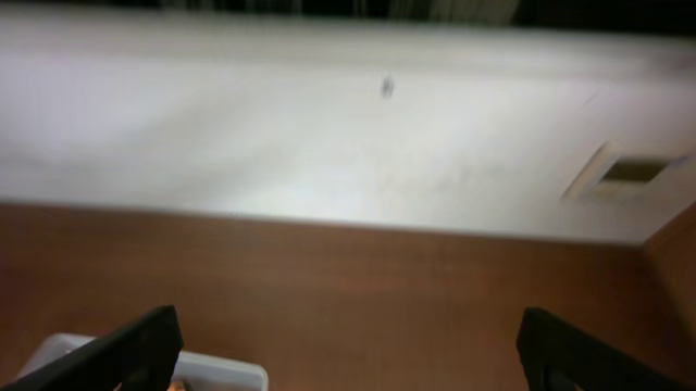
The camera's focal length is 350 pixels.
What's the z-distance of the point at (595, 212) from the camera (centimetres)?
About 65.8 cm from the camera.

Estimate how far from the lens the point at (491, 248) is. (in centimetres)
Maybe 71.3 cm.

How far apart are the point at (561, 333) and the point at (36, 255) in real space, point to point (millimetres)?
Somewhere around 880 mm.

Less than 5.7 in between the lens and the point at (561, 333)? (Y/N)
Y

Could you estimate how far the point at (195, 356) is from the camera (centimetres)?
About 47.7 cm.

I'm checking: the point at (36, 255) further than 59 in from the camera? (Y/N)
N

